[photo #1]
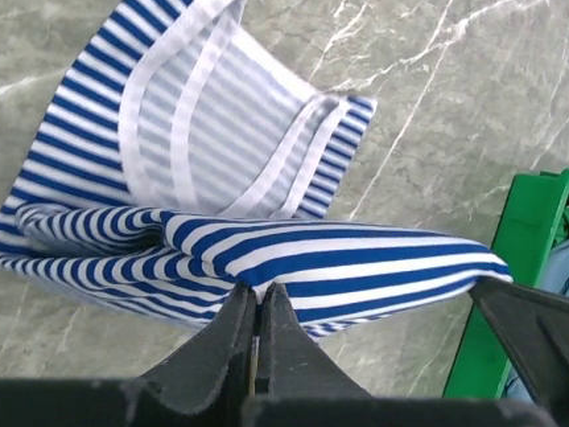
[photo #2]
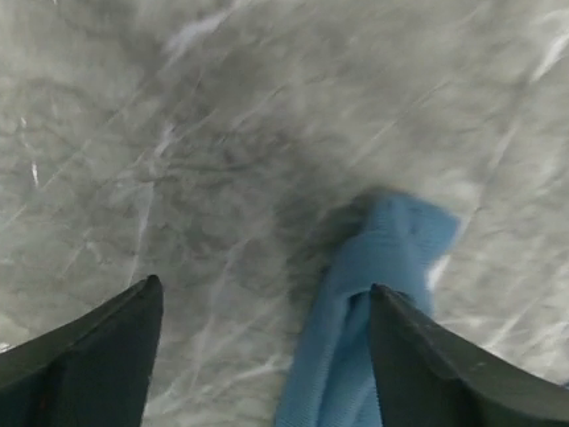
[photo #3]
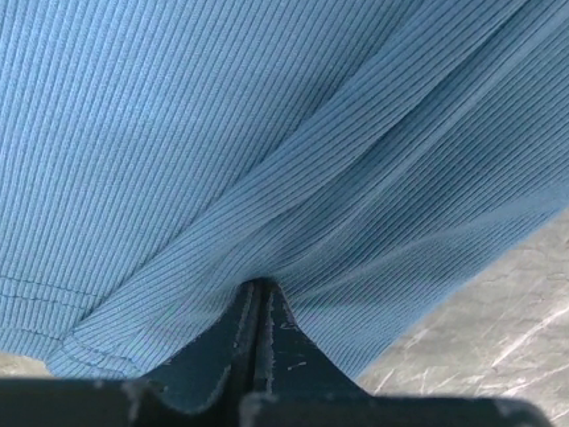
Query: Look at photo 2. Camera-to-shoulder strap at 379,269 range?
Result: I'd estimate 18.6cm.
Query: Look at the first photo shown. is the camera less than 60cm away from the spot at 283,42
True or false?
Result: true
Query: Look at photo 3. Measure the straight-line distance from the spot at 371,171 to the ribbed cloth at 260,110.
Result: Estimated: 3.0cm.
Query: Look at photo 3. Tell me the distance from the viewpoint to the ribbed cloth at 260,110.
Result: It's 11.4cm away.
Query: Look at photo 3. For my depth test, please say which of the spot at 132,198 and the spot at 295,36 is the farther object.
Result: The spot at 132,198 is the farther one.
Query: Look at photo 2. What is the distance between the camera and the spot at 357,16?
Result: Estimated at 17.2cm.
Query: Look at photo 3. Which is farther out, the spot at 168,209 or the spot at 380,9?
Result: The more distant is the spot at 168,209.
